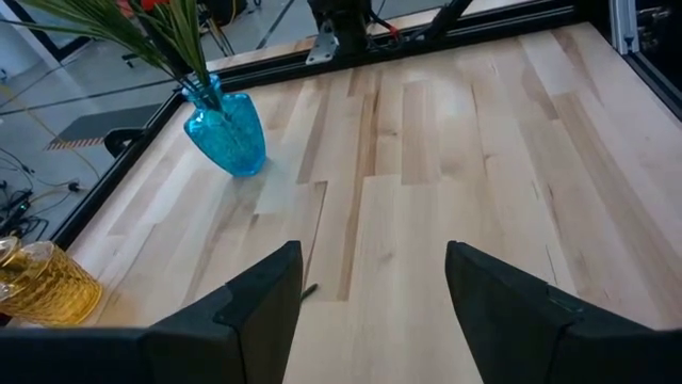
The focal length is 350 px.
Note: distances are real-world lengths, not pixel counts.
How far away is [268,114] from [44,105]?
4689mm

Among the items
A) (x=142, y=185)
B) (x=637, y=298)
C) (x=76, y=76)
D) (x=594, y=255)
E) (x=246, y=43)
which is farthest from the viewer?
(x=76, y=76)

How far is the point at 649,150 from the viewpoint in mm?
322

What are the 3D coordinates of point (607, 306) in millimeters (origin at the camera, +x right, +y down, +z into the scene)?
(187, 79, 242)

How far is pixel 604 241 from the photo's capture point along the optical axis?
0.902ft

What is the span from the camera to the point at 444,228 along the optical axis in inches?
12.76

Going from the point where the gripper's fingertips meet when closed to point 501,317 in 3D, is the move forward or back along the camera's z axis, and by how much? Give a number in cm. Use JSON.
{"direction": "back", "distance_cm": 3.4}

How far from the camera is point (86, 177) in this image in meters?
2.44

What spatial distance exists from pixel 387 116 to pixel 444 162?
0.13 metres

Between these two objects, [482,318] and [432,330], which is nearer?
[482,318]

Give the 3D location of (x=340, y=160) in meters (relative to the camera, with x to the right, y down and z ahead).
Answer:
(-0.005, -0.043, 0.435)

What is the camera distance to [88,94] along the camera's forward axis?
368.5 cm

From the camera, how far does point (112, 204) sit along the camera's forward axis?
507 mm

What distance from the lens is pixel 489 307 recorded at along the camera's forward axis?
3.13 inches

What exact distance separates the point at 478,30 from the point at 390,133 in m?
0.25

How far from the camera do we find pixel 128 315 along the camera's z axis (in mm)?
354

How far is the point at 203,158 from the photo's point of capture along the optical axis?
0.53 meters

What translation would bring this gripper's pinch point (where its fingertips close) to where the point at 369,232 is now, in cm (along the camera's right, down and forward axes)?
(1.5, 1.8, 23.6)

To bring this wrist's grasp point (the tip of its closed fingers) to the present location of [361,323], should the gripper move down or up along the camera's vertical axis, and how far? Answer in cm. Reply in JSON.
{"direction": "down", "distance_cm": 8.7}

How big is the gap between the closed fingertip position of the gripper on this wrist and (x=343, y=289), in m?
0.21

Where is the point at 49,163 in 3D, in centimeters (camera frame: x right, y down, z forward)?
(-238.3, -25.3, 275.9)

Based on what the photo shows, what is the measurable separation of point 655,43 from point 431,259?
52.6 centimetres

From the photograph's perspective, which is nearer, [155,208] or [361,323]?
[361,323]

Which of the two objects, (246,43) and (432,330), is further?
(246,43)

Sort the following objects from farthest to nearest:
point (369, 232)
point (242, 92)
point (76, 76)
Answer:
1. point (76, 76)
2. point (242, 92)
3. point (369, 232)

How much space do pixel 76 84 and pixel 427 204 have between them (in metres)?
5.09

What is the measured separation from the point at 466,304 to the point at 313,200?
31.7 centimetres
